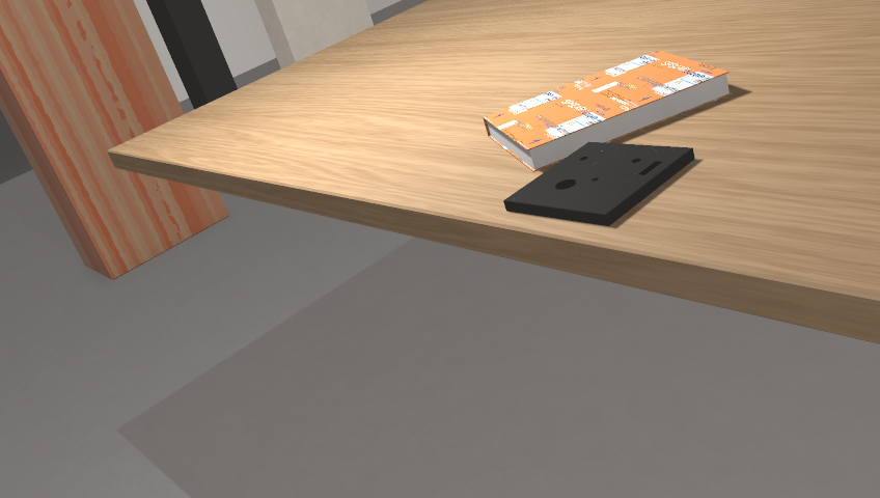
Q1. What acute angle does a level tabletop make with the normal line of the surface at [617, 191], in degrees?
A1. roughly 90°

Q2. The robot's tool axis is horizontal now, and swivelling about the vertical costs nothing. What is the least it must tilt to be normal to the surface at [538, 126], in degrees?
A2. roughly 90°

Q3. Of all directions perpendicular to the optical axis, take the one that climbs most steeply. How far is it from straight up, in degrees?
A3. roughly 24°

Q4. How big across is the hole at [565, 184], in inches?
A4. roughly 0.6 in

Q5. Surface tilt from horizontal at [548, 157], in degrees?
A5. roughly 89°

